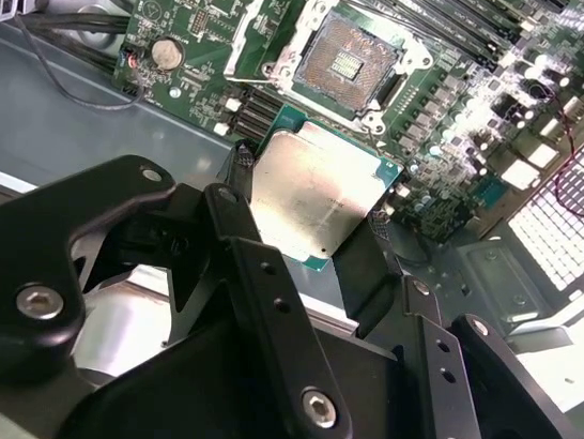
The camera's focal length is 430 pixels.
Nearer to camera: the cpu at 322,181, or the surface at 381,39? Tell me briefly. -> The cpu at 322,181, by the look of it.
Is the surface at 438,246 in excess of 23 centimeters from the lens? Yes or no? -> yes
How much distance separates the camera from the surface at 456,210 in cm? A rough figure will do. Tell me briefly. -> Close to 36 centimeters.
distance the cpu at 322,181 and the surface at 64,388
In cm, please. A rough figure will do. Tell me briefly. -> About 11 centimeters apart.
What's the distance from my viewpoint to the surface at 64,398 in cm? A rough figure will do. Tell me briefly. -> Somewhere near 6 centimeters.
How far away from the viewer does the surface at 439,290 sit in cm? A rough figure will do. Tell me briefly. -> Close to 32 centimeters.
